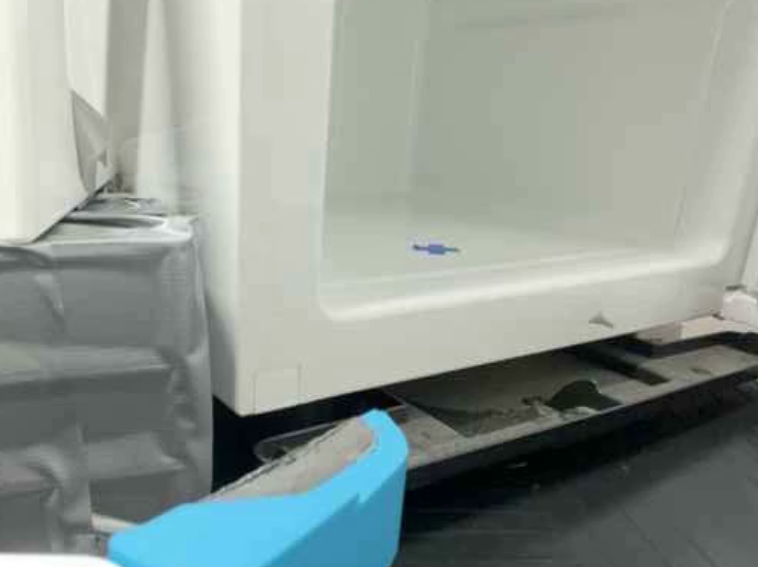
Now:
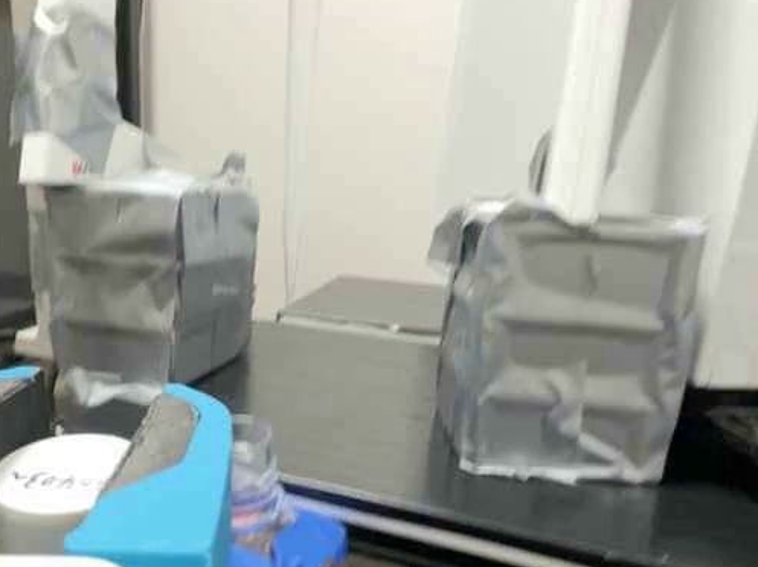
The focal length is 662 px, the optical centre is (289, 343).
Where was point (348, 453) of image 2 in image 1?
out of view
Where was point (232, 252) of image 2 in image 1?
out of view
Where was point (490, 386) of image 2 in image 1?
out of view
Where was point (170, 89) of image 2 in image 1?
out of view
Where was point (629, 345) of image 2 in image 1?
[130, 395]
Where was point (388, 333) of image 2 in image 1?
out of view
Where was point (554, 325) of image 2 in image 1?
[18, 387]
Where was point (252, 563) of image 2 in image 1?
out of view
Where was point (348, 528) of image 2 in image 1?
out of view
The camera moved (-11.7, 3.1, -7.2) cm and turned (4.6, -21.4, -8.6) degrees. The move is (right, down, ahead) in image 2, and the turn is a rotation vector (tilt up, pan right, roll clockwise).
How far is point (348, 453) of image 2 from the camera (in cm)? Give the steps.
In image 1: out of view, so can't triangulate
Estimated depth ≈ 31.2 cm
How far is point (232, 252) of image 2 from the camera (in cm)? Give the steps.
In image 1: out of view, so can't triangulate
Estimated depth ≈ 40.9 cm
